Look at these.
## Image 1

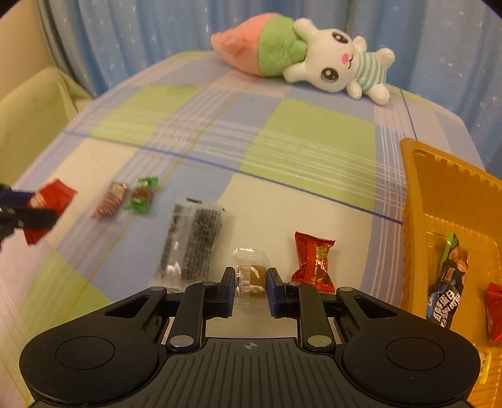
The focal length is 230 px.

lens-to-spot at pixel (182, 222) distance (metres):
0.19
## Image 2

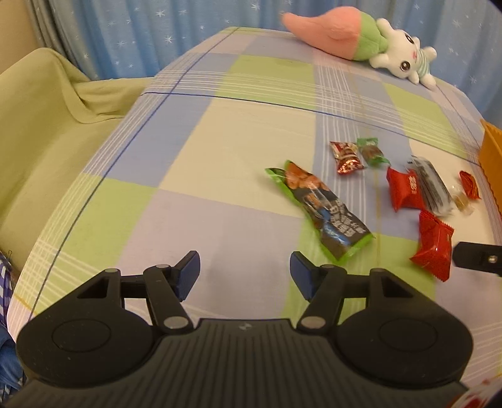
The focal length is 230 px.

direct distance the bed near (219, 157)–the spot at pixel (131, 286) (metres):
0.19
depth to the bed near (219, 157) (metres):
0.25
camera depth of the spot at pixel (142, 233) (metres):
0.20
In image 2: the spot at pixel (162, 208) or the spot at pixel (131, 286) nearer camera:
spot at pixel (131, 286)
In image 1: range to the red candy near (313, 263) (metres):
0.17
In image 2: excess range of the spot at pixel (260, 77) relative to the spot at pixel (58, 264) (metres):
0.18
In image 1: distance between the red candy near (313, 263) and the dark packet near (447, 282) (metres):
0.12
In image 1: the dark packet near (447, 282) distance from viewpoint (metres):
0.14
